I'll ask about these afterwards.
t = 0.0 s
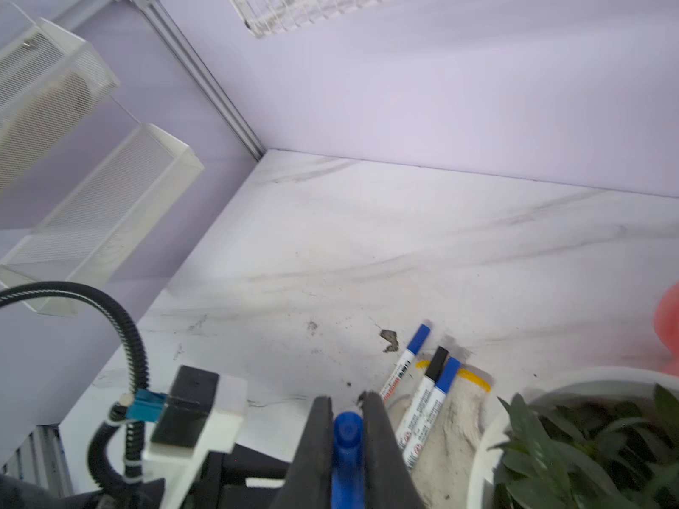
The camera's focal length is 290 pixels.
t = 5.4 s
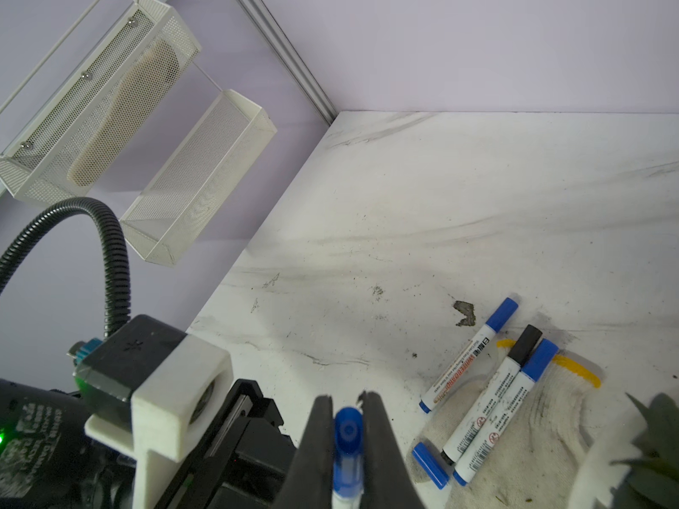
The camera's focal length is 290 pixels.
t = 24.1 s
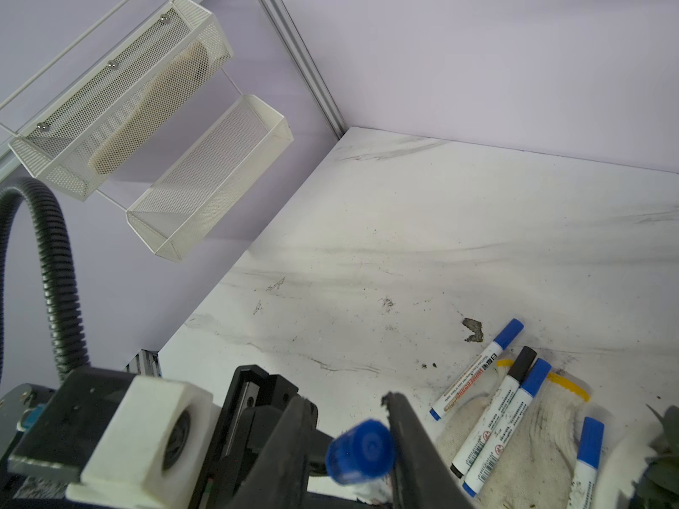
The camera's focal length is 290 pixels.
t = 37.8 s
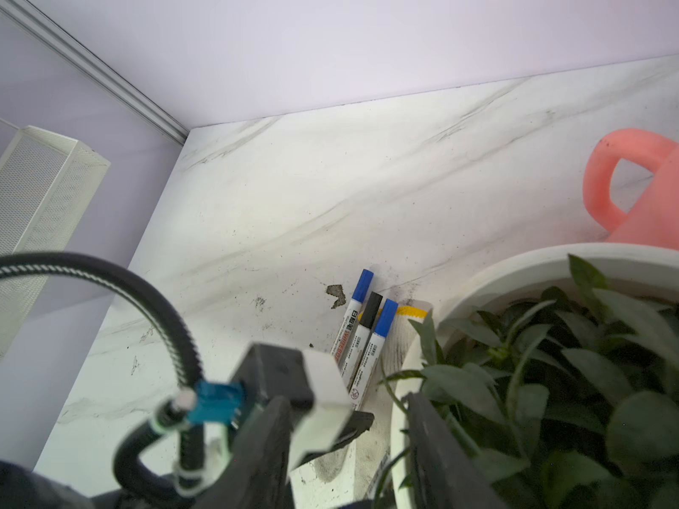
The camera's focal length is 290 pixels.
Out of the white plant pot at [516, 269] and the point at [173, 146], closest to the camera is the white plant pot at [516, 269].
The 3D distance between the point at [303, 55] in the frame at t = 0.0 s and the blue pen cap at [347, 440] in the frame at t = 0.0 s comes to 50 cm.
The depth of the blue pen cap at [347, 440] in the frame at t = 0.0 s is 8 cm.
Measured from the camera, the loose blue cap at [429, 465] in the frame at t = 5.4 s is 27 cm away.
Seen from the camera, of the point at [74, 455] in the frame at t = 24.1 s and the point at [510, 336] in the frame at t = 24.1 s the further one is the point at [510, 336] in the frame at t = 24.1 s.
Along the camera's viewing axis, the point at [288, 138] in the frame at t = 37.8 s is 48 cm out.
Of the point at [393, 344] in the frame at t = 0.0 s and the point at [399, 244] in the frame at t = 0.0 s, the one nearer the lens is the point at [393, 344] in the frame at t = 0.0 s.
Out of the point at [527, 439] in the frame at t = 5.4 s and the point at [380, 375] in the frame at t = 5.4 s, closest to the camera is the point at [527, 439] in the frame at t = 5.4 s.
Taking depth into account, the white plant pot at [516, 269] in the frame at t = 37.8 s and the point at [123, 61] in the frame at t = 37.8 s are 72 cm apart.
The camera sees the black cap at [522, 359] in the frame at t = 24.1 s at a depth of 29 cm.
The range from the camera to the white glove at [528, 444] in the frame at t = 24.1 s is 26 cm.
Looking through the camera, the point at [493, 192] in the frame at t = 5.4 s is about 36 cm away.
